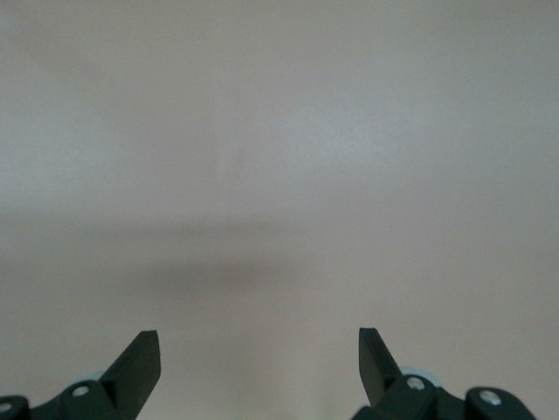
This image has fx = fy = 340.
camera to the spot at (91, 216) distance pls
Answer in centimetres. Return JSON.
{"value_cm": 66.3}

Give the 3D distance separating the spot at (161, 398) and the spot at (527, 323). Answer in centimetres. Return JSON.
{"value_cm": 75.5}

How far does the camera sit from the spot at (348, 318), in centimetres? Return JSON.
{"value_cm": 66.8}

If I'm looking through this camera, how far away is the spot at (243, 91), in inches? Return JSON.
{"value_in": 24.7}

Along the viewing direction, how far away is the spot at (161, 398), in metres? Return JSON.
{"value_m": 0.701}

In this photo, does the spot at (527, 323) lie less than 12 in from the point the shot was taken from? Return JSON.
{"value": false}

